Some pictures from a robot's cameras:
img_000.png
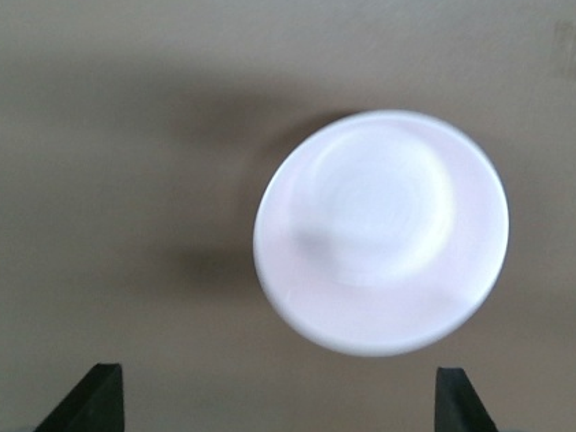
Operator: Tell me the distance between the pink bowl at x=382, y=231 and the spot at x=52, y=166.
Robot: 0.178m
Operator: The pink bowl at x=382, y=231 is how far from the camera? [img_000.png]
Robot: 0.292m
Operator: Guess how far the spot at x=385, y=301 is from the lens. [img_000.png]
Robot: 0.300m
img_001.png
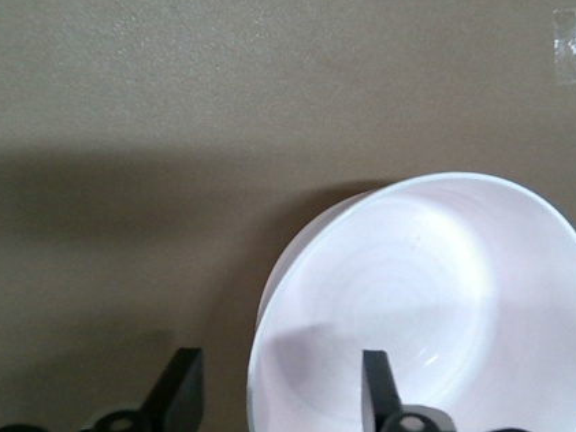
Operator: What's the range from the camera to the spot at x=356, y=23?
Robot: 0.175m
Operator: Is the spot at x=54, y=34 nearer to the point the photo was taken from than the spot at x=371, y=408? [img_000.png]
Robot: yep
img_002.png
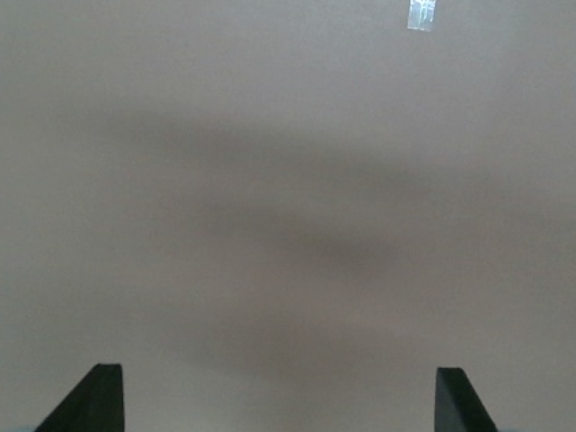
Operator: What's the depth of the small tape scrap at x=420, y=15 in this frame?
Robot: 0.499m
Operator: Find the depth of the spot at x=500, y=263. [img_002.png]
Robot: 0.577m
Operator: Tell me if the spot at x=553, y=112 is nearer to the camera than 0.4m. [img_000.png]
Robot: yep
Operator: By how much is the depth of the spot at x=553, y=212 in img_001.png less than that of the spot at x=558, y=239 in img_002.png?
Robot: 0.394m
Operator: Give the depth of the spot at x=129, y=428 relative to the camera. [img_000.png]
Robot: 0.341m
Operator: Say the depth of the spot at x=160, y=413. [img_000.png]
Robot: 0.337m
